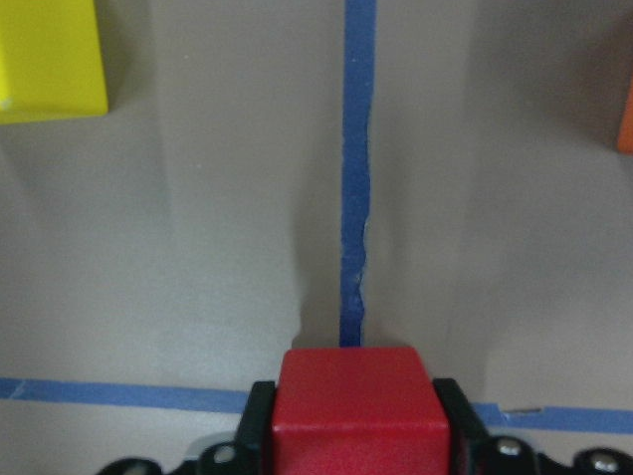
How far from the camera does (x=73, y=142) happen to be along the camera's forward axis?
0.167 m

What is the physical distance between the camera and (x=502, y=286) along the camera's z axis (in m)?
0.162

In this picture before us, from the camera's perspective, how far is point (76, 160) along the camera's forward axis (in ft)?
0.553

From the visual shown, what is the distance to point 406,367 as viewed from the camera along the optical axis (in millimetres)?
155

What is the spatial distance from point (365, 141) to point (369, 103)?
1.3 cm

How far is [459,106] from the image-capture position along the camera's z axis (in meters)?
0.151

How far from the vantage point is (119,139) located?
0.165 m

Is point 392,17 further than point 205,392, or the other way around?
point 205,392

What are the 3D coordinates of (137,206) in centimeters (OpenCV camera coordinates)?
(-6.6, -1.1, 17.0)

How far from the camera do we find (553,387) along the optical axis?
0.168m

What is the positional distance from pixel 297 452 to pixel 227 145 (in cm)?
10.1

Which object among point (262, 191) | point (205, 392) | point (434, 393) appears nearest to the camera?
point (434, 393)

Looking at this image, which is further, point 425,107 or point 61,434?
point 61,434

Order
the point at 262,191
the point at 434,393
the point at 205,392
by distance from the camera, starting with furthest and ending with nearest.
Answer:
1. the point at 205,392
2. the point at 262,191
3. the point at 434,393

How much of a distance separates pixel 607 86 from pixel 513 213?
48 millimetres

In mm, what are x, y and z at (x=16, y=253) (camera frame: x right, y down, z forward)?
(-117, 6, 180)

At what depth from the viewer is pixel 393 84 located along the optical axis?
15.1 centimetres

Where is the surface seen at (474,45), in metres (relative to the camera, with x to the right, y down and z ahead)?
(0.050, -0.061, 0.146)

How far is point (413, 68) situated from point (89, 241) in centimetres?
13.3

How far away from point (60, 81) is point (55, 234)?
67 millimetres

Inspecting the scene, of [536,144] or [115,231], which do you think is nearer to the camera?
[536,144]

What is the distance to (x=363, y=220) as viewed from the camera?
0.162 metres

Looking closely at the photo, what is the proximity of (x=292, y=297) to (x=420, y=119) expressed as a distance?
0.253 feet
